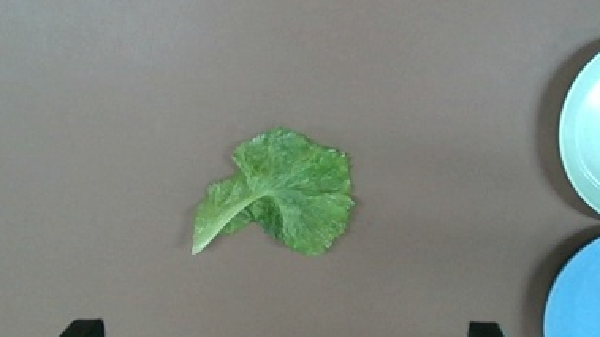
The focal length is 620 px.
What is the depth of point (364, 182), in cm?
62.8
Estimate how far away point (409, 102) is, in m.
0.623
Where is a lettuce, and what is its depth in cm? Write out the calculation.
Position in the image: (290, 185)
Endpoints: (208, 190), (351, 192)
Apparent size = sqrt((351 - 208)^2 + (192 - 190)^2) = 143 px
True size: about 14.2 cm
Distance from the camera = focal length * true size / apparent size = 620 * 14.2 / 143 = 61.6 cm
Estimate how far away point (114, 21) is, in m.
0.593
